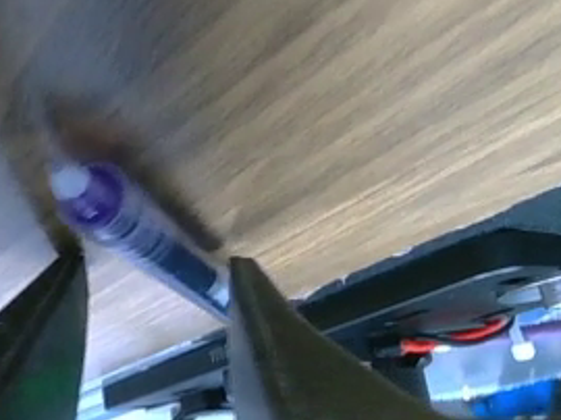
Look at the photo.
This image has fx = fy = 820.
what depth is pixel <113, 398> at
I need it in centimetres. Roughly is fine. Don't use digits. Thirty-two centimetres
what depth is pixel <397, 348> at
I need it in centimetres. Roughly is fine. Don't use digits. Twenty-seven centimetres
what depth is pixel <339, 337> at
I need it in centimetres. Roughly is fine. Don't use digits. Twenty-five centimetres
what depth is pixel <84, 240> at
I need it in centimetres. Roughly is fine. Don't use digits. Fourteen centimetres
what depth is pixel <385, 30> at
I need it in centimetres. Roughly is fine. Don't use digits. Nine centimetres
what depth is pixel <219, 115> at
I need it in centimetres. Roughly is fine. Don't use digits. Ten centimetres
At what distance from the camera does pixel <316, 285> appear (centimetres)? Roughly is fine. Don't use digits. Twenty-one centimetres
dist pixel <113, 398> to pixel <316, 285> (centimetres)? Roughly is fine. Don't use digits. Fourteen centimetres
